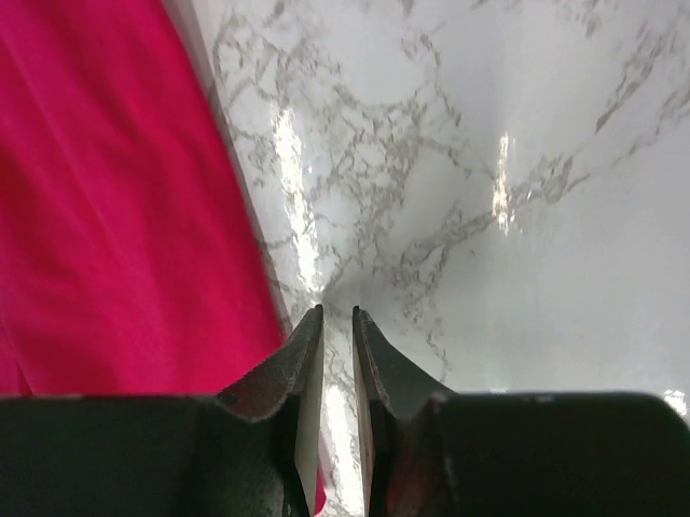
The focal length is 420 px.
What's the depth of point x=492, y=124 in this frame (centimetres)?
12.1 centimetres.
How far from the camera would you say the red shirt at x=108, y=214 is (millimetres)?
153 millimetres.
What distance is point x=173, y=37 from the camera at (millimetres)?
129 millimetres.
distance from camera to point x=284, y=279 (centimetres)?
15.6 centimetres.
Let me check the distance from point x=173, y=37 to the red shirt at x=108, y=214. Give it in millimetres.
67 millimetres.
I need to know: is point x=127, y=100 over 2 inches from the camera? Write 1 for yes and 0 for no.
1
